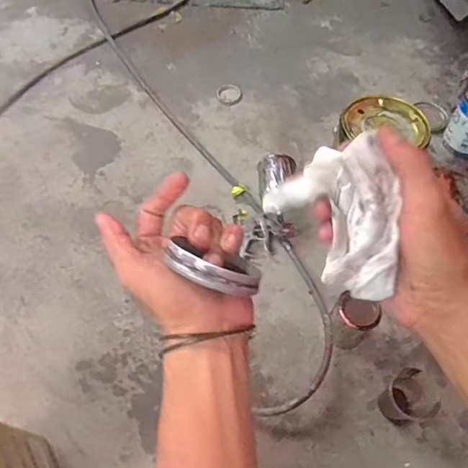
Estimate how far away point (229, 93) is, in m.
1.120
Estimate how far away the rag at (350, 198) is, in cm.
32.1
